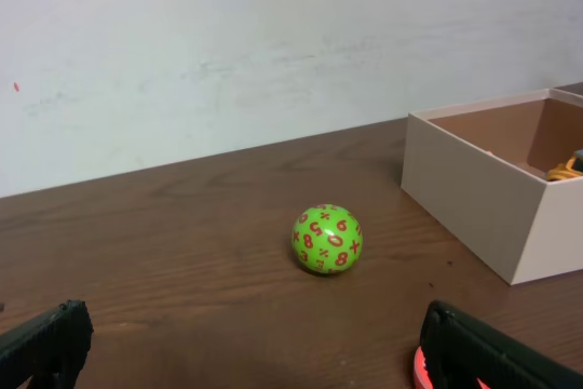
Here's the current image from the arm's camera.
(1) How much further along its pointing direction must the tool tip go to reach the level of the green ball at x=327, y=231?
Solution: 19.3 cm along the approach axis.
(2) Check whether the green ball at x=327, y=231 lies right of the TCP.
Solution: Yes.
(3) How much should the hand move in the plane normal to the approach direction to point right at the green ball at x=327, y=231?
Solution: The gripper should go 6.9 cm to the right and 9.2 cm down.
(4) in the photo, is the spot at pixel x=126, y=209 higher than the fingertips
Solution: Yes.
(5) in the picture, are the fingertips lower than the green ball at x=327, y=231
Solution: Yes.
